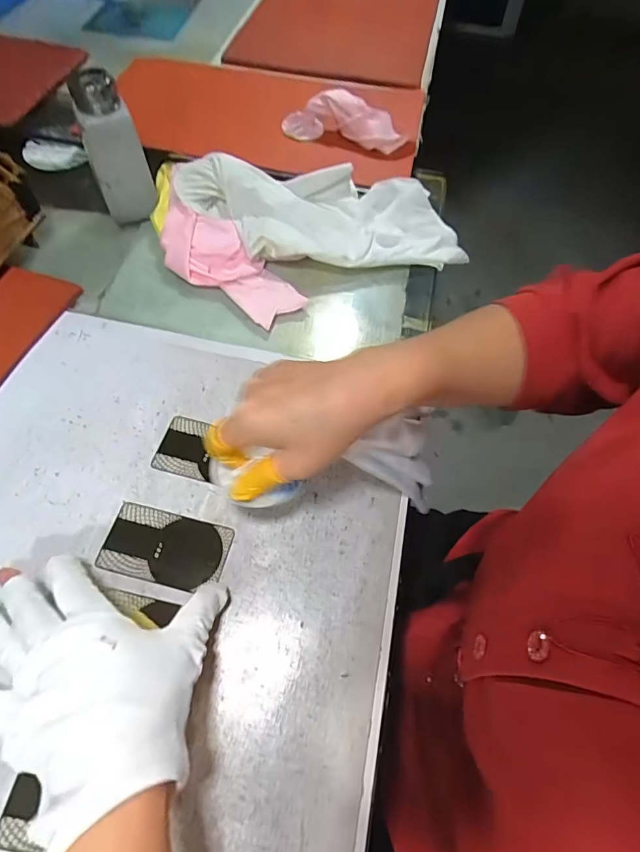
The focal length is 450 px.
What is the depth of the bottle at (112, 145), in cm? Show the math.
Edge pixels: (86, 67), (138, 222)
Real size ≈ 16.3 cm
Size in pixels = √((138 − 86)² + (222 − 67)²) = 163 px
Distance from the camera = focal length × real size ÷ size in pixels = 450 × 16.3 ÷ 163 = 45.0 cm
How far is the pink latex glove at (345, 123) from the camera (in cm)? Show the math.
Edge pixels: (282, 121), (408, 140)
Real size ≈ 14.8 cm
Size in pixels = √((408 − 282)² + (140 − 121)²) = 127 px
Distance from the camera = focal length × real size ÷ size in pixels = 450 × 14.8 ÷ 127 = 52.4 cm
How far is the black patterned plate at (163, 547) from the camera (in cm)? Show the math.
Edge pixels: (108, 532), (224, 564)
Real size ≈ 8.5 cm
Size in pixels = √((224 − 108)² + (564 − 532)²) = 120 px
Distance from the camera = focal length × real size ÷ size in pixels = 450 × 8.5 ÷ 120 = 31.9 cm
